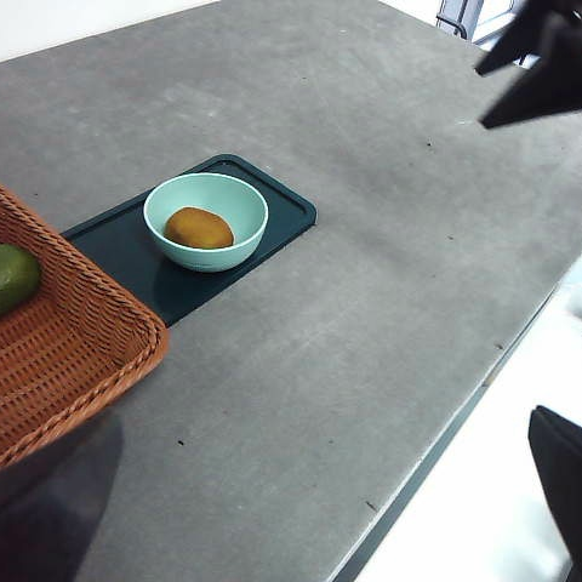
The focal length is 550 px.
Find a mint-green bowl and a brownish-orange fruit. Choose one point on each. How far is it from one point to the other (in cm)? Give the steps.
Mint-green bowl: pixel (240, 200), depth ≈ 59.6 cm
Brownish-orange fruit: pixel (200, 228), depth ≈ 54.3 cm
Difference across the image ≈ 4.8 cm
Depth difference = 59.6 - 54.3 = 5.3 cm
Distance = sqrt(difference across the image^2 + depth difference^2) = sqrt(4.8^2 + 5.3^2) = 7.2 cm
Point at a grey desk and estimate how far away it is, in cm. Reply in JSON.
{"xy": [355, 341], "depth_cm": 53.7}
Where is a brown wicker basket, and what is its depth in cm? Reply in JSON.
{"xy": [39, 351], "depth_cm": 46.9}
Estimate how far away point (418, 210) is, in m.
0.69
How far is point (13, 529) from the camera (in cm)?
8.7
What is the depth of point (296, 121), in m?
0.79
